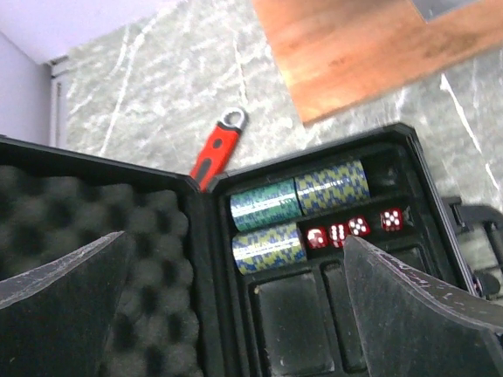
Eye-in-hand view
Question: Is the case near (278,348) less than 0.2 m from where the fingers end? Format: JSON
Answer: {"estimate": false}

